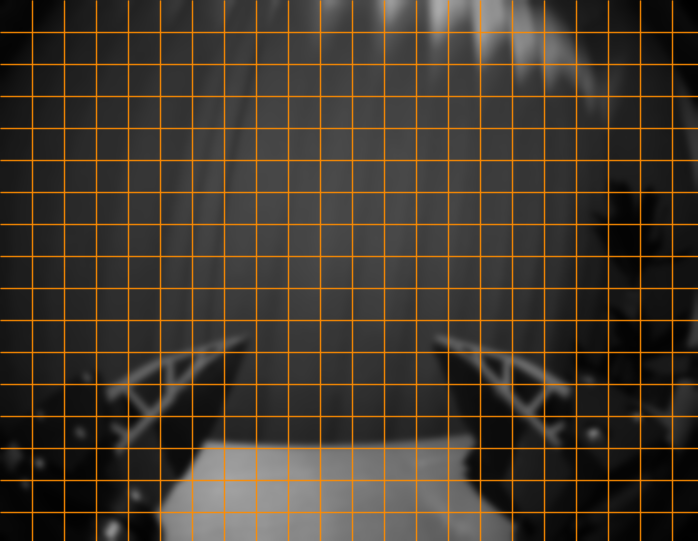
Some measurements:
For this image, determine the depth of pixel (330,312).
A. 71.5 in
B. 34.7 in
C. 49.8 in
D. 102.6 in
B
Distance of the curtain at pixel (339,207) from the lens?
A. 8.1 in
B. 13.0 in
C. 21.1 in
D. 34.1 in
D
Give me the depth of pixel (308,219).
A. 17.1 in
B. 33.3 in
B
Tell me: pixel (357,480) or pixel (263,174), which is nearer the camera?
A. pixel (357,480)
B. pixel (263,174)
A
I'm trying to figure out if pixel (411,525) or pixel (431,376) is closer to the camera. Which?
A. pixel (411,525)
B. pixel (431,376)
A
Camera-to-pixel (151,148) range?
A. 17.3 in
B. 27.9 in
B
